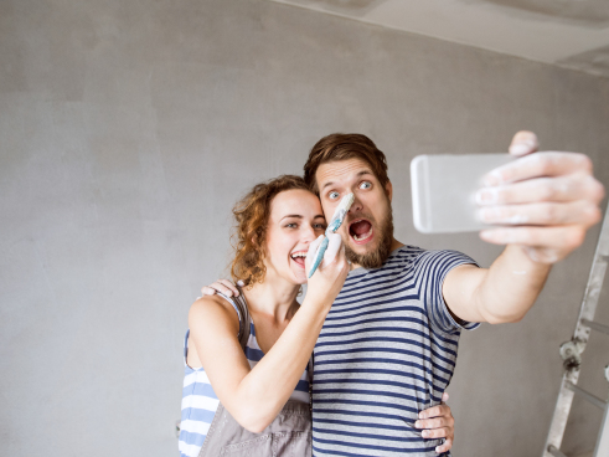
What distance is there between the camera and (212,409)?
1147 millimetres

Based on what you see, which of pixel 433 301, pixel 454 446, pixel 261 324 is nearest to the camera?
pixel 433 301

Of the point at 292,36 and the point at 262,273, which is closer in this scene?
the point at 262,273

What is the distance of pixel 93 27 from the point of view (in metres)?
1.70

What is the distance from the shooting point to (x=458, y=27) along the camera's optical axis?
2.44 metres

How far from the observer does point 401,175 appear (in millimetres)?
2421

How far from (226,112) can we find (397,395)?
1.37m

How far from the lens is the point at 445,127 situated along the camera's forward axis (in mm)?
2594

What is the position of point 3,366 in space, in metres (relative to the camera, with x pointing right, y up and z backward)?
(-1.01, -0.47, -1.58)

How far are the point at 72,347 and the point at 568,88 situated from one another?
3314 millimetres

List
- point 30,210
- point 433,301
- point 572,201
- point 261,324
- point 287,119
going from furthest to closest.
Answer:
point 287,119 → point 30,210 → point 261,324 → point 433,301 → point 572,201

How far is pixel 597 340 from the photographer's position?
124 inches

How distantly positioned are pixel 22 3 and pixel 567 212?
6.08ft

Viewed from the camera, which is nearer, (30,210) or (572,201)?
(572,201)

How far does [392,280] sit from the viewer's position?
117 cm

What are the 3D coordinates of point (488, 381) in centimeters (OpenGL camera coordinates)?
(112, -93, -271)

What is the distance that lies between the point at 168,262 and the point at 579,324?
198 cm

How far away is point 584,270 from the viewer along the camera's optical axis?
10.3 ft

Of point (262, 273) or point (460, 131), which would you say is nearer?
point (262, 273)

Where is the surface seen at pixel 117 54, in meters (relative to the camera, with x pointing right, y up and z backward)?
(-0.71, 0.66, -1.74)

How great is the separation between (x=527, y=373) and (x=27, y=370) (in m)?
2.76

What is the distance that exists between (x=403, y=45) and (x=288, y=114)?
0.86 meters

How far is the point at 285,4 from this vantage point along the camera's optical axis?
6.87 feet
